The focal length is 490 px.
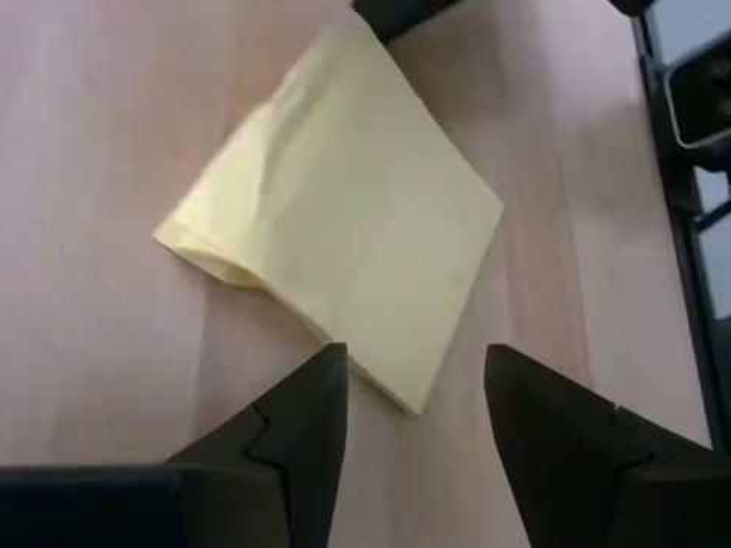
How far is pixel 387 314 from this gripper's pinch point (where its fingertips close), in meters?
0.029

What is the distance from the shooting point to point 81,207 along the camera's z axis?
108 mm

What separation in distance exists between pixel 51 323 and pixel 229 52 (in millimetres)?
85

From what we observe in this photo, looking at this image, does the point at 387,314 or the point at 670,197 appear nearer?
the point at 387,314

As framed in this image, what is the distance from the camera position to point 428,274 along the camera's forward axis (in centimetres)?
14.5

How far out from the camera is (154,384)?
0.106 m

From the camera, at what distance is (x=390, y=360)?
5.22 inches

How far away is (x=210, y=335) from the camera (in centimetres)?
11.6

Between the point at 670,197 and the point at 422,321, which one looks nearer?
the point at 422,321

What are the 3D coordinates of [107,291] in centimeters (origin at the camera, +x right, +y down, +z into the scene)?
(-5.6, 0.4, 10.6)

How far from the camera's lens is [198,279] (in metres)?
0.118

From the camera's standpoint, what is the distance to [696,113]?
0.203 metres

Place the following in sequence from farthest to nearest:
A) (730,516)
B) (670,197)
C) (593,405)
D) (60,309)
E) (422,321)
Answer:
(670,197), (422,321), (60,309), (593,405), (730,516)

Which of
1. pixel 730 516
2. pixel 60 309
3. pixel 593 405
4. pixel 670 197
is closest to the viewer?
pixel 730 516

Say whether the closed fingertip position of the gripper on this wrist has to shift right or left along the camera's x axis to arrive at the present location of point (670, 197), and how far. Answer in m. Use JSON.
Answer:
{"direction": "right", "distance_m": 0.122}

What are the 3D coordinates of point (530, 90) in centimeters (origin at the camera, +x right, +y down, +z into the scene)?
(6.4, -7.1, 19.1)

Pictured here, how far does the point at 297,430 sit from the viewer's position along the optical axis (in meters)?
0.066

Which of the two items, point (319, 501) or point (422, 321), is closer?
point (319, 501)

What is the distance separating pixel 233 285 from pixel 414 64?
9.7cm

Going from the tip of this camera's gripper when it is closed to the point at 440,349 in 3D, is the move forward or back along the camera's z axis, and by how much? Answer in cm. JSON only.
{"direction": "forward", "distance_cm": 3.3}

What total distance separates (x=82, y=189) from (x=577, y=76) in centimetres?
19.6

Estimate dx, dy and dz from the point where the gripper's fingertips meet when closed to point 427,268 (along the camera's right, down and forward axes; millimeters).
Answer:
(6, -22, 36)

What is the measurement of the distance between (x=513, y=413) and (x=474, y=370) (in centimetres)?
5.8

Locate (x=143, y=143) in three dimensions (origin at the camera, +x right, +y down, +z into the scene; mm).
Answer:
(-53, -31, 119)

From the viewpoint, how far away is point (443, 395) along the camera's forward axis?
0.456 feet

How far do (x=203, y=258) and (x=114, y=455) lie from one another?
4.6 cm

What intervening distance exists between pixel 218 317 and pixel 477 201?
9.0 centimetres
